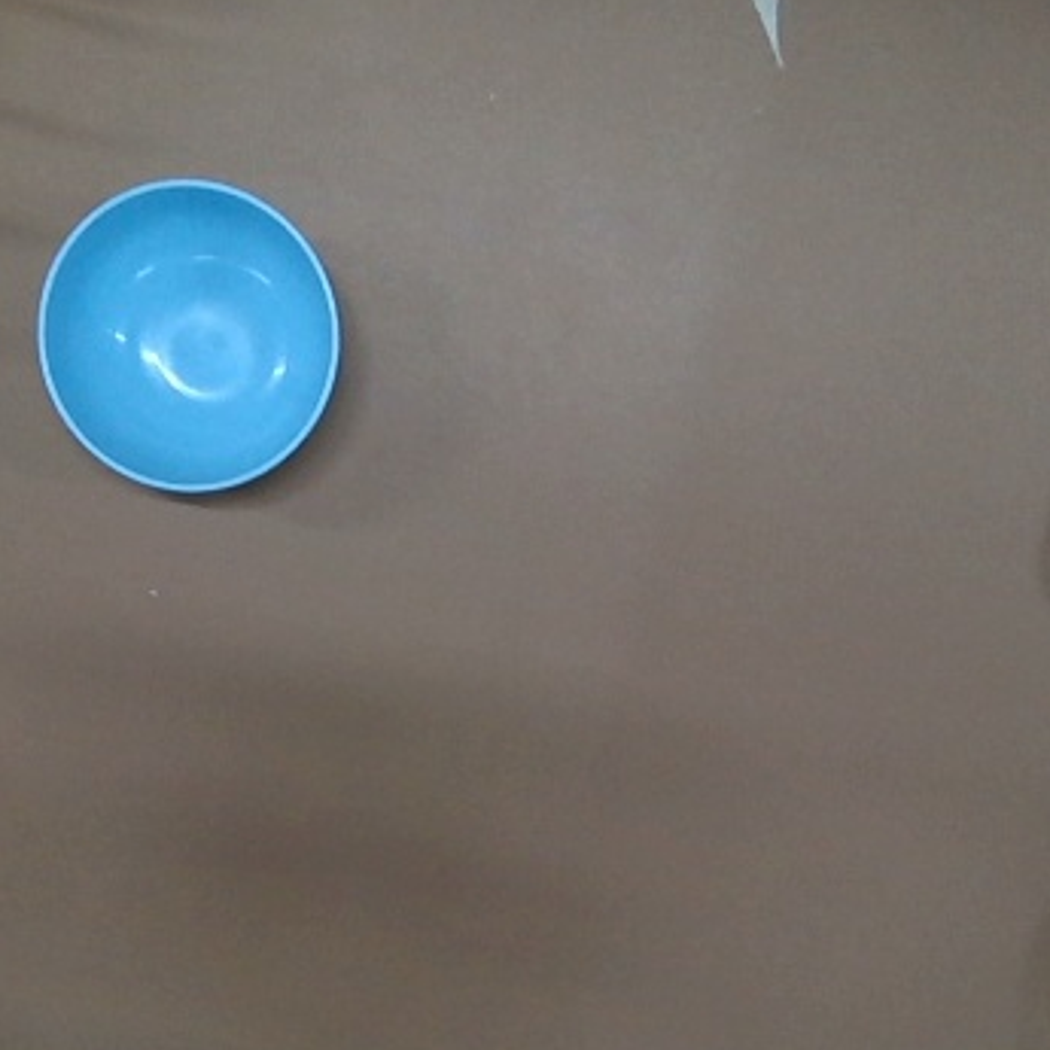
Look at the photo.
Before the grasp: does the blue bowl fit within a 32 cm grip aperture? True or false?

True.

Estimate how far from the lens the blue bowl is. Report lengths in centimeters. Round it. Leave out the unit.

56

